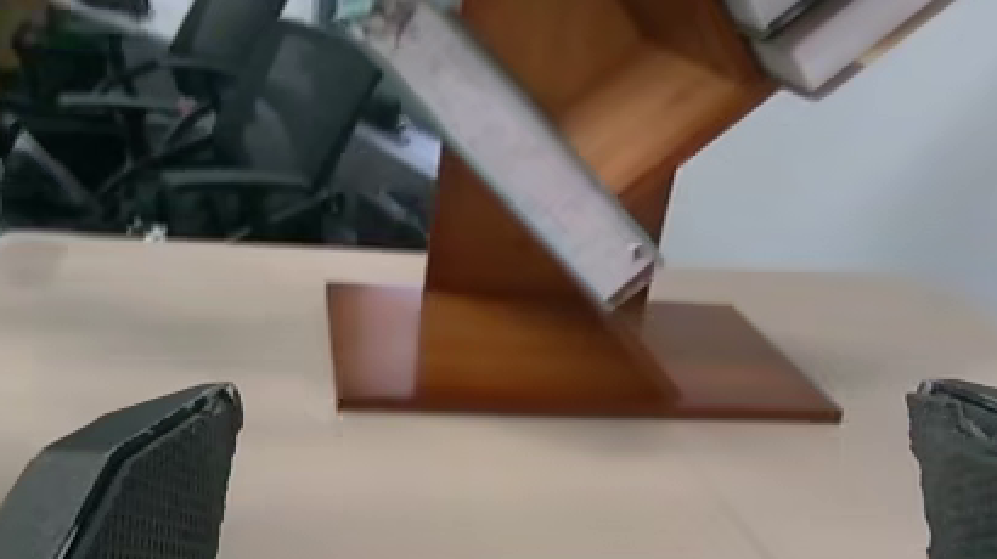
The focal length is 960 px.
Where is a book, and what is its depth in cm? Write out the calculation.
Pixel: (502, 103)
Edges: (447, 145), (516, 88)
Size in pixels = √((516 − 447)² + (145 − 88)²) = 89 px
Real size ≈ 3.6 cm
Depth = focal length × real size ÷ size in pixels = 960 × 3.6 ÷ 89 = 38.8 cm
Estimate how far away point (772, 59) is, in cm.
44.3
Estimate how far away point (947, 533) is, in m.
0.094
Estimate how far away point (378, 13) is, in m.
0.373
